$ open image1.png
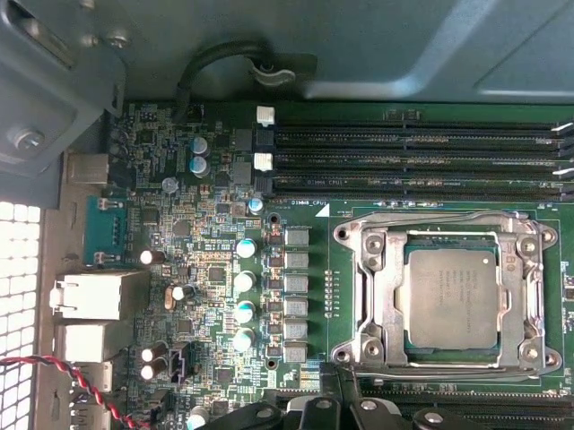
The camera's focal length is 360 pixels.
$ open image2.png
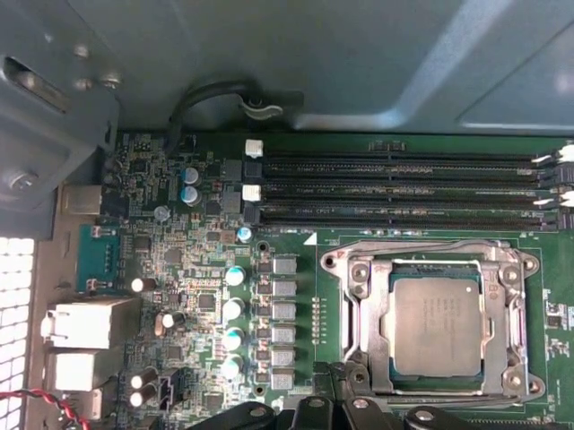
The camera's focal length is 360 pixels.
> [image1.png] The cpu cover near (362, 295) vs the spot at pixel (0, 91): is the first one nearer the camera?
No.
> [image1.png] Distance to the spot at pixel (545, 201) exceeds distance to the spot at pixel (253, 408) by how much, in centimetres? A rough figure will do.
About 7 cm.
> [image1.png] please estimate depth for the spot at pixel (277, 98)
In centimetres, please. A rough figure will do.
About 17 cm.
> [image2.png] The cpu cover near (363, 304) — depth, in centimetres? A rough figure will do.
About 16 cm.
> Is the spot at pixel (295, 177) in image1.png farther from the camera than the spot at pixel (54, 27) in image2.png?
Yes.
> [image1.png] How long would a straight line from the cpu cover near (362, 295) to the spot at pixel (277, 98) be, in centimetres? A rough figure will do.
About 10 cm.
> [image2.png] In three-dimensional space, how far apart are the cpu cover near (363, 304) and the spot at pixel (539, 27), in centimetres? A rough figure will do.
About 12 cm.
